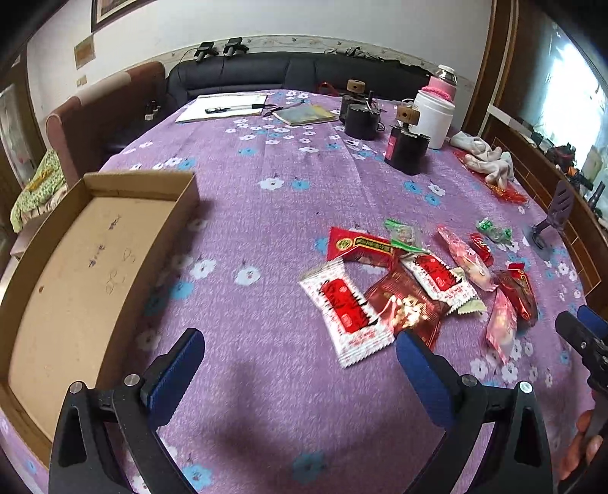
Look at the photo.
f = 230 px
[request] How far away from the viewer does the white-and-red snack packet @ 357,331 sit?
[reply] Somewhere near 0.142 meters.
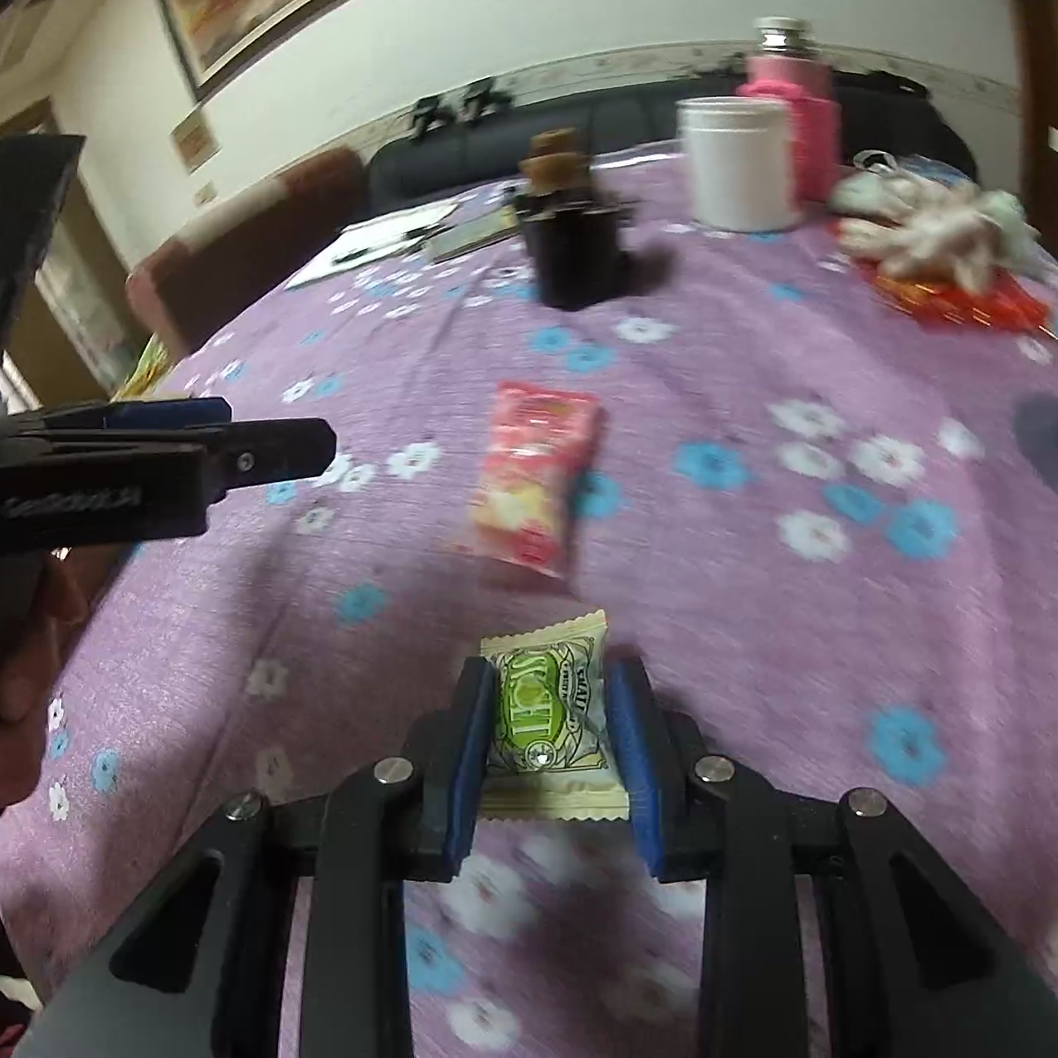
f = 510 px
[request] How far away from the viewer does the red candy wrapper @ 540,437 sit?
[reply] Somewhere near 0.182 meters.
